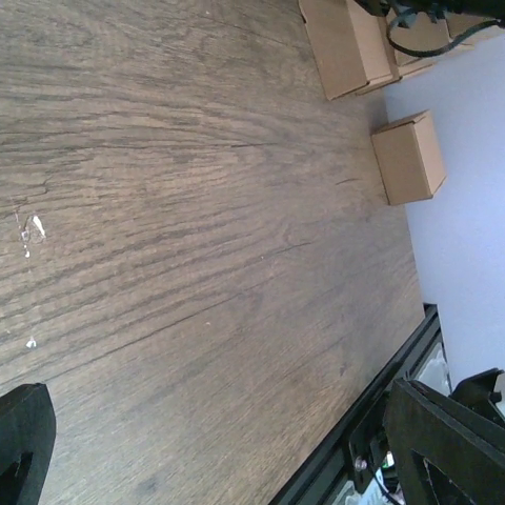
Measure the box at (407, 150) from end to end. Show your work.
Real span ≈ 11.6 cm
Endpoints: (399, 120), (420, 199)
Span in pixels = √((420 − 399)² + (199 − 120)²) = 82 px
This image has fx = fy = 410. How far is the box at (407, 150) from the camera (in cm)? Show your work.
Depth = focal length × real span ÷ span in pixels = 410 × 11.6 ÷ 82 = 58.0 cm
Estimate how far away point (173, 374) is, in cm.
28.4
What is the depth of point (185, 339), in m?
0.296
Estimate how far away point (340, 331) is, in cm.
46.8
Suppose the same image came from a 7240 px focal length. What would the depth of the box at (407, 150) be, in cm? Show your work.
Depth = focal length × real span ÷ span in pixels = 7240 × 11.6 ÷ 82 = 1024.2 cm
